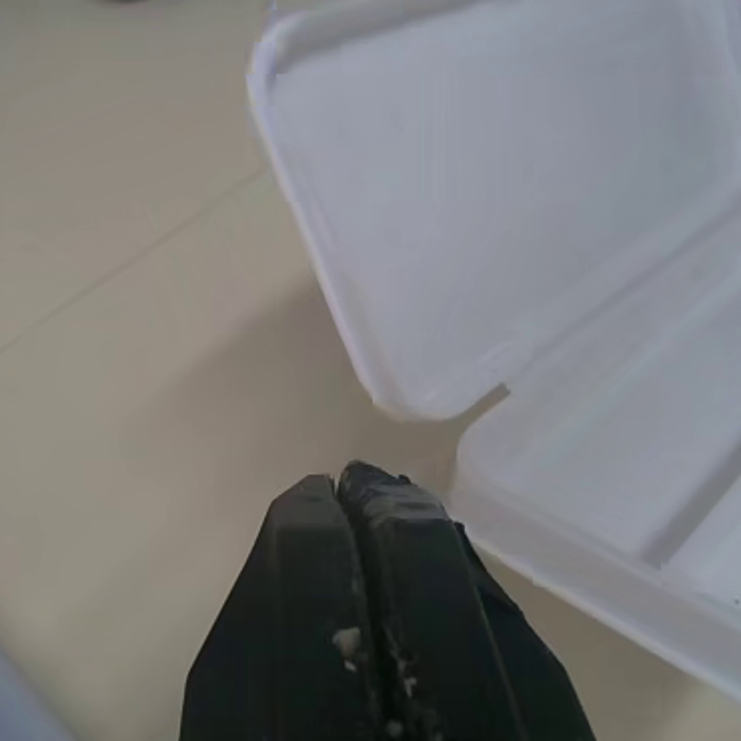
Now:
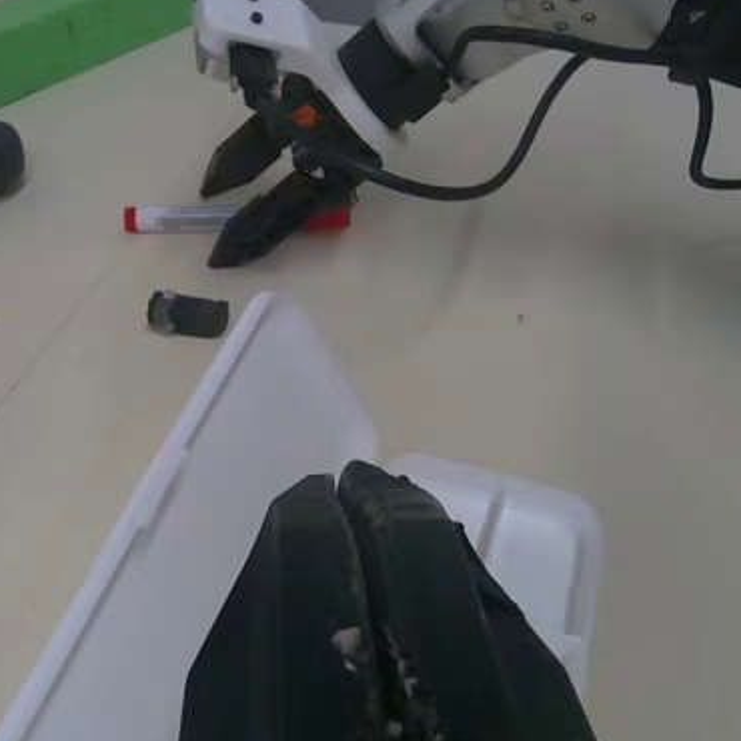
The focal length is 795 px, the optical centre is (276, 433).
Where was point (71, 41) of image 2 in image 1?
out of view
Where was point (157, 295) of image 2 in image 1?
hidden
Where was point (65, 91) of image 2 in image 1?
out of view
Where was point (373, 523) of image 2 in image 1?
on the gripper
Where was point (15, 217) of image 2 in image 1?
out of view
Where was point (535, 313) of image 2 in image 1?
out of view
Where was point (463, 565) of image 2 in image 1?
on the gripper
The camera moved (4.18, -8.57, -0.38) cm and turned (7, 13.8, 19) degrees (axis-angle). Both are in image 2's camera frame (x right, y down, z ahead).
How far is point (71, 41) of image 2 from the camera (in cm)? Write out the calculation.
In image 1: out of view, so can't triangulate
Estimated depth ≈ 58.3 cm
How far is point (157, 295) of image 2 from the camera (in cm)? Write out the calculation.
In image 1: hidden, so can't triangulate
Estimated depth ≈ 39.5 cm
